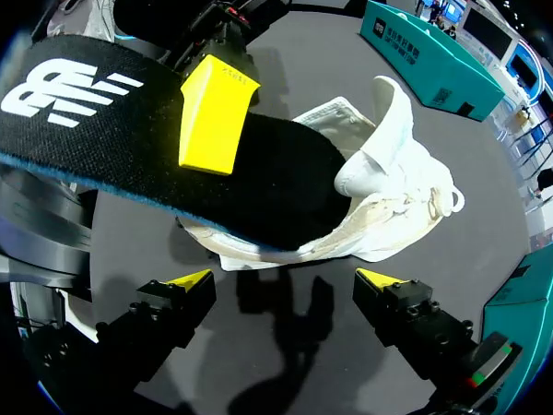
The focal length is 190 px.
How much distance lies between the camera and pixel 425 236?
193 mm

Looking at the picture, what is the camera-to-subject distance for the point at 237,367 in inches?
6.08

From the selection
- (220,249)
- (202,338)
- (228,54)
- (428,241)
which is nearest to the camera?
(228,54)

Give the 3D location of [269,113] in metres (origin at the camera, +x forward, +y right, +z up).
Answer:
(0.259, -0.011, 0.134)

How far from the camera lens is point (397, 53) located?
27.9 cm

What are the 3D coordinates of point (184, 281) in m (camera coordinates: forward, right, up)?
(0.088, -0.047, -0.038)

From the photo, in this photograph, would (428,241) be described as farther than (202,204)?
Yes

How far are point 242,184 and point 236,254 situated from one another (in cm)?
6.8

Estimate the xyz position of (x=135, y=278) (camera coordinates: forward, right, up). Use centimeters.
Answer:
(18.6, -17.8, -9.0)

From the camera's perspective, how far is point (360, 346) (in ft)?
0.516

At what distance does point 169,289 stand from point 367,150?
10.4 centimetres

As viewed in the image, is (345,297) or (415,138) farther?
(415,138)

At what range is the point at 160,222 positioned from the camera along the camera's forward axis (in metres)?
0.210

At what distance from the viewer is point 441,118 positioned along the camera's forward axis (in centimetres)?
26.3

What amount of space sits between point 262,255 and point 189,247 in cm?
11.9

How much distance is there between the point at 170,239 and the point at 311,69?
0.365 metres

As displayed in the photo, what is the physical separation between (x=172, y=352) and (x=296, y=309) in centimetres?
15.8

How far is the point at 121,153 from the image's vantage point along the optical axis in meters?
0.042

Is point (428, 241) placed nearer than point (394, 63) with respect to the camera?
Yes

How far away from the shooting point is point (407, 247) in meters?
0.191

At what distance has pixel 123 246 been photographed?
200 mm

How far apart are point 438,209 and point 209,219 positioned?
7.71 inches

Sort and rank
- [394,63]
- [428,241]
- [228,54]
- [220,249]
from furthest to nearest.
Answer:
[394,63], [428,241], [220,249], [228,54]
